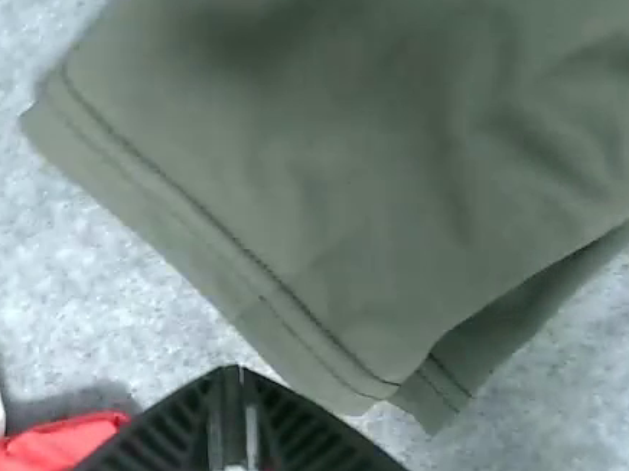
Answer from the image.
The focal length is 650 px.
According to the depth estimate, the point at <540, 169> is 0.199 meters from the camera.
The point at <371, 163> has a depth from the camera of 0.193 meters.
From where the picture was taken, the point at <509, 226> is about 0.204 meters away.
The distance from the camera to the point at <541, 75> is 0.192 meters.
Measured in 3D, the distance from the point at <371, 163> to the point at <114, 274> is 0.087 meters.
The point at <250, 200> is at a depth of 0.196 meters.
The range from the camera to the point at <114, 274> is 0.203 meters.
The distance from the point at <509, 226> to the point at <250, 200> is 0.080 meters.
